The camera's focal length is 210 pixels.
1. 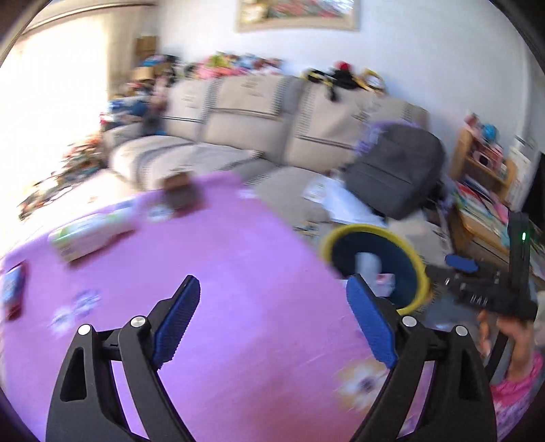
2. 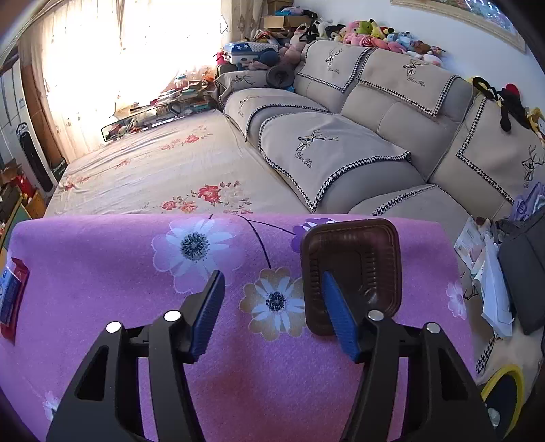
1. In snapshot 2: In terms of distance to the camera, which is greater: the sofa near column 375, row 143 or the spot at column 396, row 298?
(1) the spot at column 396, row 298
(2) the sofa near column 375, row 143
2
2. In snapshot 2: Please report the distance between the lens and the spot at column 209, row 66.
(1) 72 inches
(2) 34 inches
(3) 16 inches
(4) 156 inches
1
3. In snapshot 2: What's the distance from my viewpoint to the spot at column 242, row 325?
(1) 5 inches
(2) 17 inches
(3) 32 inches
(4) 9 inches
1
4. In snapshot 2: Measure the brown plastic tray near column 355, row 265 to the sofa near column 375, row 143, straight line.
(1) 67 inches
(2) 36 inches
2
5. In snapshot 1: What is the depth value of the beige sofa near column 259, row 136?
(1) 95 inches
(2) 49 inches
2
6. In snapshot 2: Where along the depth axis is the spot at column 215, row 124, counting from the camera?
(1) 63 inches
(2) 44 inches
1
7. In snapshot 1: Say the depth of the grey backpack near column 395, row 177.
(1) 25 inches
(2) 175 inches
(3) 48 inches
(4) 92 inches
1
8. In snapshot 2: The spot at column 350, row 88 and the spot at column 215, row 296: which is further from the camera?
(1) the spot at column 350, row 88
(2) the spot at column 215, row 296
1
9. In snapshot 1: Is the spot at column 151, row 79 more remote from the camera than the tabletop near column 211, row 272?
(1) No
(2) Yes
2
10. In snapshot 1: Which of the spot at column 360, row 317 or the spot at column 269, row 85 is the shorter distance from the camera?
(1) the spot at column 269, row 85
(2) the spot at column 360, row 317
2
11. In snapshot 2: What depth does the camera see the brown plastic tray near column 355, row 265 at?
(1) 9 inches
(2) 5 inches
2
